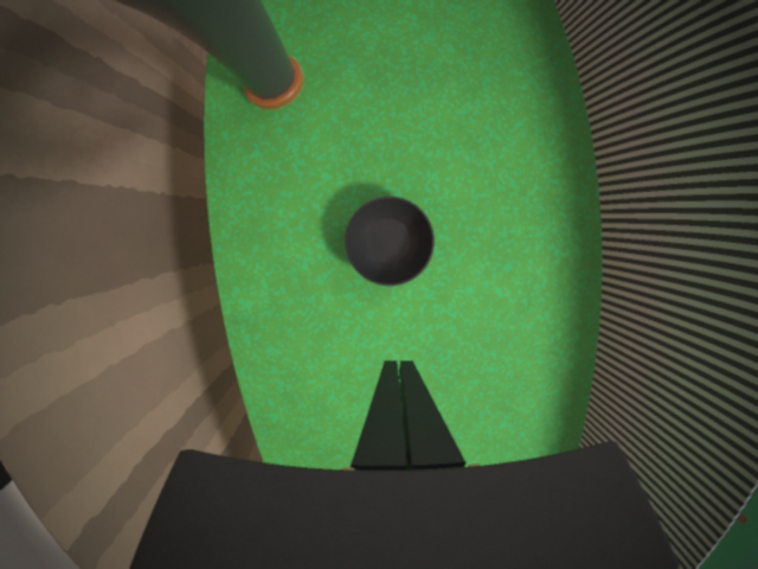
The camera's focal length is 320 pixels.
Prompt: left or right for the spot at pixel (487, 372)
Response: right

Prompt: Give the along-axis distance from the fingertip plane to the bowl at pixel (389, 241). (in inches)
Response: 12.3

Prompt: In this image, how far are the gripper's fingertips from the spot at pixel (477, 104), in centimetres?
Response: 43.5

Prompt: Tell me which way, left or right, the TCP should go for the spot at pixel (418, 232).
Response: right

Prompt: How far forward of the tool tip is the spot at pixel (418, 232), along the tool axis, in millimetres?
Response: 308

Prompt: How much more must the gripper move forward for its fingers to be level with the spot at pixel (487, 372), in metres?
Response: 0.265

